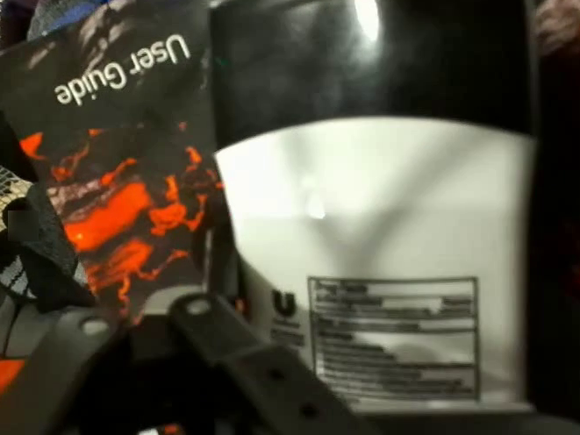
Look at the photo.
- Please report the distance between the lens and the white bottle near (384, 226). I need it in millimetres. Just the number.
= 121
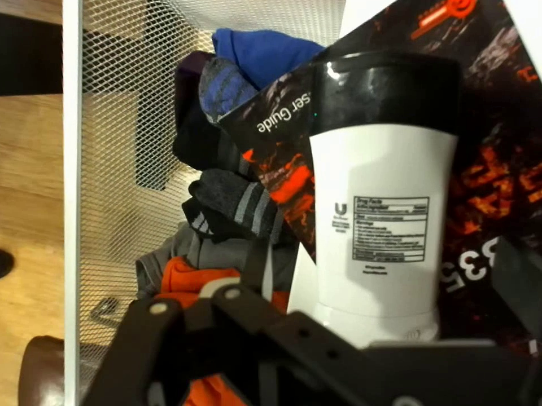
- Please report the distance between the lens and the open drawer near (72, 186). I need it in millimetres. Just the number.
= 338
